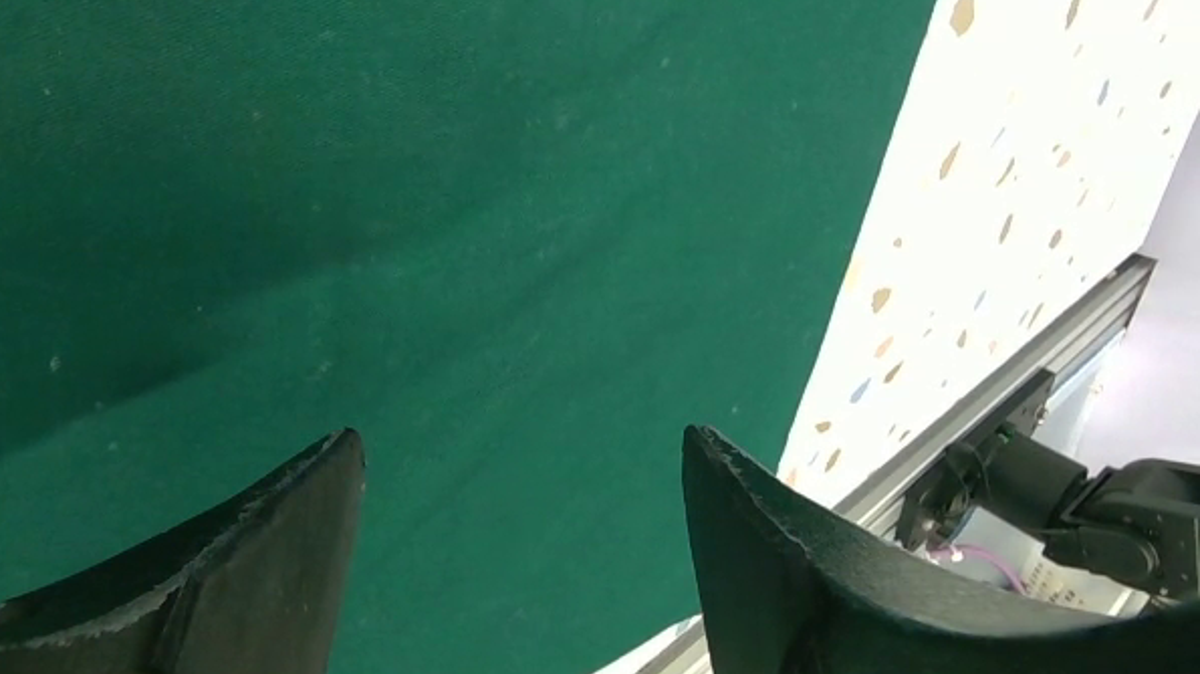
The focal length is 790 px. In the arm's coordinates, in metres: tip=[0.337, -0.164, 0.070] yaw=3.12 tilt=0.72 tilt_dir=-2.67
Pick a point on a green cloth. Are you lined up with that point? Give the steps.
Green cloth: pixel (458, 140)
Going straight down, the gripper lands at: (386, 316)
Gap right in the image ≈ 0.022 m
Gap up in the image ≈ 0.038 m
Image right, in the arm's axes = (cos(yaw), sin(yaw)) = (cos(3.12), sin(3.12)) = (-1.000, 0.022)
Image up, in the arm's axes = (-sin(yaw), cos(yaw)) = (-0.022, -1.000)
Move = gap right × image right + gap up × image up = 0.022 × (-1.000, 0.022) + 0.038 × (-0.022, -1.000) = (-0.023, -0.038) m
Target = tip + move = (0.337, -0.164) + (-0.023, -0.038) = (0.314, -0.202) m
Distance to move = √((-0.023)² + (-0.038)²) = 0.044 m
Lined up (within 0.02 m)? 0.044 ≥ 0.02, so no
